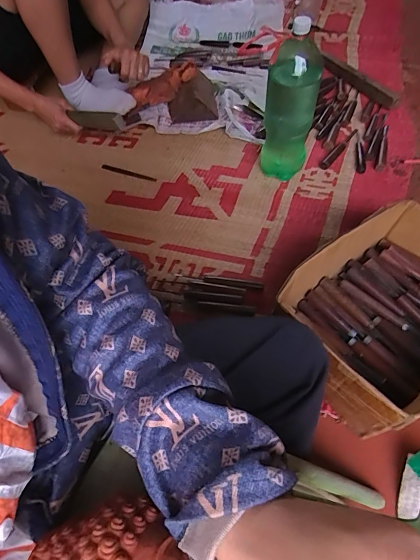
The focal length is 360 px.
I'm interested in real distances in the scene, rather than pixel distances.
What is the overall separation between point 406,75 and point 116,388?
1.23m

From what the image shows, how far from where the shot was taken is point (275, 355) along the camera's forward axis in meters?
0.41

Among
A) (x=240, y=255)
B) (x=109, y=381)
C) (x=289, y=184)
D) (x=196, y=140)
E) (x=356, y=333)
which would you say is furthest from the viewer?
(x=196, y=140)

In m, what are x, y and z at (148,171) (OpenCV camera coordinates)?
(-0.155, -0.272, 0.902)

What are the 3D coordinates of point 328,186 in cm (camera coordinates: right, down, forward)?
(28.0, -22.0, 86.4)

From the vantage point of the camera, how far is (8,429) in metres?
0.22

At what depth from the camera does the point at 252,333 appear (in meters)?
0.43

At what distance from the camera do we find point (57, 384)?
242 millimetres

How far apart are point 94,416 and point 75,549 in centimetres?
12.0

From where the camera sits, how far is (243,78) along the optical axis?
1.06m

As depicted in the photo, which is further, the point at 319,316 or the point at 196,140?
the point at 196,140

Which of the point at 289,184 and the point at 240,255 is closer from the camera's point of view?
the point at 240,255

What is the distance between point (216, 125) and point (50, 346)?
2.833ft

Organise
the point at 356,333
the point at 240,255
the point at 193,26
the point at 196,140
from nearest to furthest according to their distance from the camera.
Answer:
the point at 356,333 < the point at 240,255 < the point at 196,140 < the point at 193,26

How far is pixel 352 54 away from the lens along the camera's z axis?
42.12 inches

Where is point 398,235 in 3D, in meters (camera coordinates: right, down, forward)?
(0.340, -0.081, 0.666)

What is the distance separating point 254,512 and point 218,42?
131.1cm

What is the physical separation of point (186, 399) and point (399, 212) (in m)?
0.57

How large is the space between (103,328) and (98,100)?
86.1 centimetres

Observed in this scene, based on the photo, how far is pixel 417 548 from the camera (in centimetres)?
14.8

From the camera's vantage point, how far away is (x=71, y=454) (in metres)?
0.32

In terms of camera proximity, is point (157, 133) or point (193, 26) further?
point (193, 26)

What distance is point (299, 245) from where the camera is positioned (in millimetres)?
764
